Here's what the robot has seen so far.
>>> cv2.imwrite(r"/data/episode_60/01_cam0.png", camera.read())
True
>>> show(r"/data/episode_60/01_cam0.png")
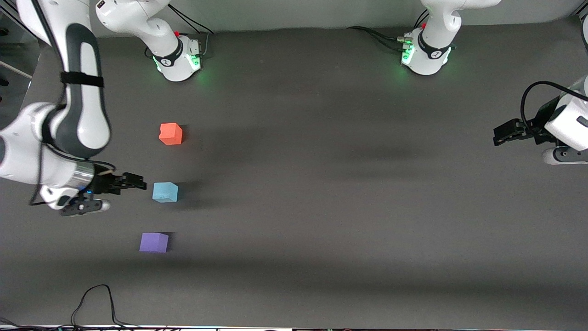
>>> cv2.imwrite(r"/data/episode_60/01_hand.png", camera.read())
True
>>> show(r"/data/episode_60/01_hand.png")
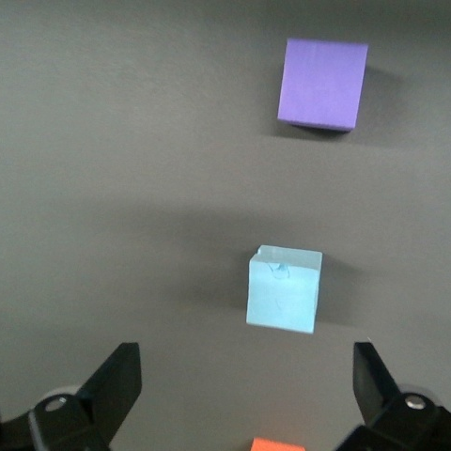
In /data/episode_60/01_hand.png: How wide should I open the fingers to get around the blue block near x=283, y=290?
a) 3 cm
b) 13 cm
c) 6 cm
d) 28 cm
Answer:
c
